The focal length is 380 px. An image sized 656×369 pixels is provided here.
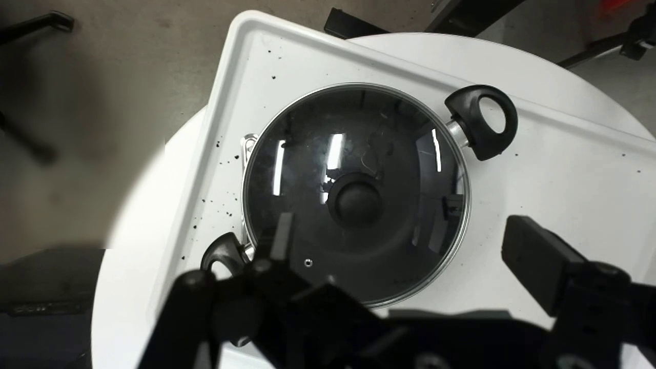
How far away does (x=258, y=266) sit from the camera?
114 millimetres

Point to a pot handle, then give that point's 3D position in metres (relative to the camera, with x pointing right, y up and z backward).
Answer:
(478, 123), at (0.160, 0.066, -0.400)

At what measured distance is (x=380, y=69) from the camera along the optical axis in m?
0.505

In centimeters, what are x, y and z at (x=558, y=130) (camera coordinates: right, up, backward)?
(31.1, 7.4, -50.9)

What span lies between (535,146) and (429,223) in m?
0.198

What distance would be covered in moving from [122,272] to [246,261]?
243mm

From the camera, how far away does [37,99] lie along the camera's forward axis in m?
1.309

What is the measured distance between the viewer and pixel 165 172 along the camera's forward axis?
21.52 inches

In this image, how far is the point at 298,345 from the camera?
0.097m

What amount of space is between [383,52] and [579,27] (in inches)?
40.98

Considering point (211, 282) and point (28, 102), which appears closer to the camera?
point (211, 282)

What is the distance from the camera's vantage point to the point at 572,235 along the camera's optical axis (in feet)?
1.715

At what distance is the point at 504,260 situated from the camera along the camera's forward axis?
0.531 feet

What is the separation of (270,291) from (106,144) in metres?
1.453

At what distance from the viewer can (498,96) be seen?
0.397 m

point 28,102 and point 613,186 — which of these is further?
point 28,102

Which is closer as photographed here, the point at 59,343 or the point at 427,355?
the point at 427,355

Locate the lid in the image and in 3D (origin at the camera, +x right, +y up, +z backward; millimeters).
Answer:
(394,149), at (82, 45, -465)

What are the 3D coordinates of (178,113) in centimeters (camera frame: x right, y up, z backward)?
(-51.8, 24.8, -129.4)
